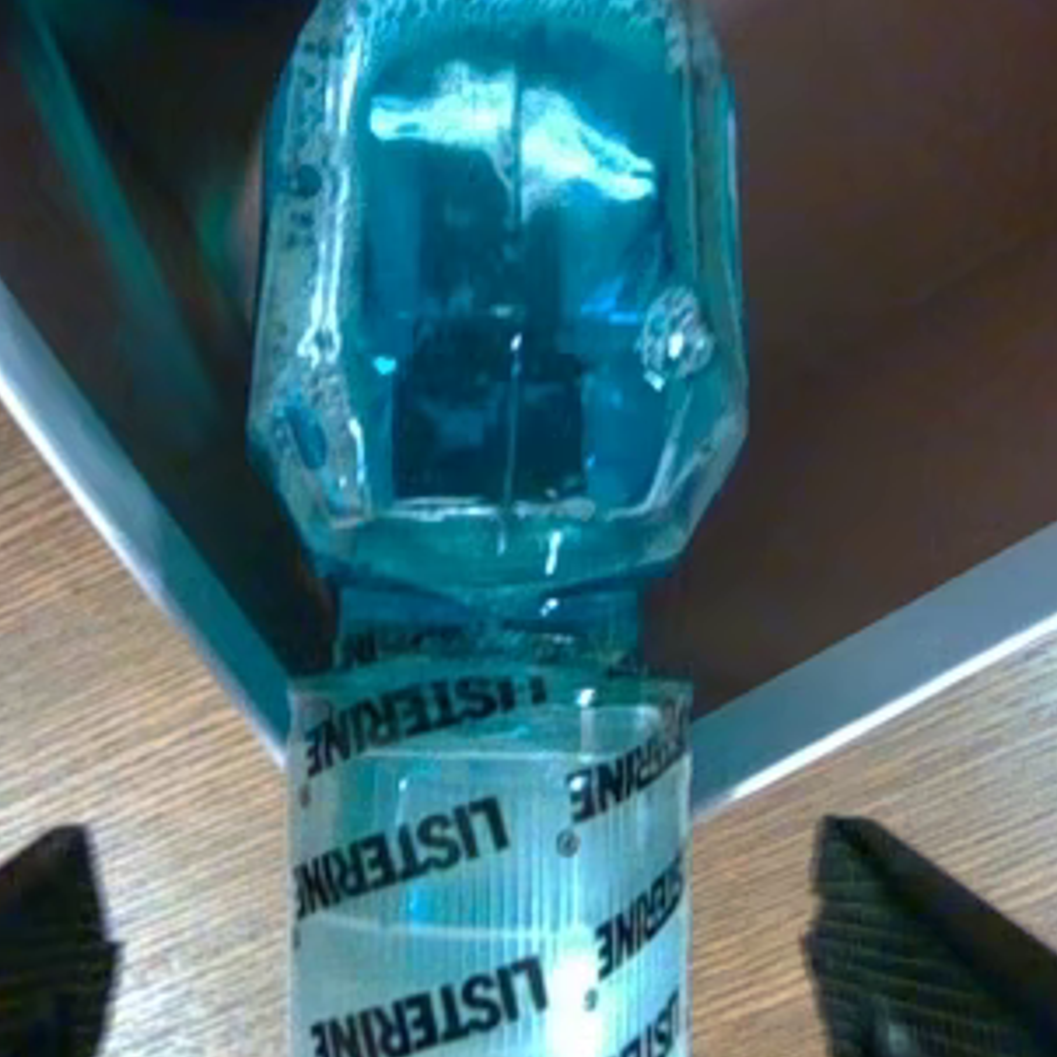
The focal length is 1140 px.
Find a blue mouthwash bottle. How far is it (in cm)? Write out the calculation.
Pixel: (495, 379)
Endpoints: (274, 479), (719, 479)
Size in pixels = 719 - 274 = 445 px
Actual size ≈ 3.1 cm
Depth = focal length * actual size / size in pixels = 1140 * 3.1 / 445 = 7.9 cm
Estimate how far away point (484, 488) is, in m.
0.08
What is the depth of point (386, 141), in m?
0.07
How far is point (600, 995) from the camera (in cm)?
7.6
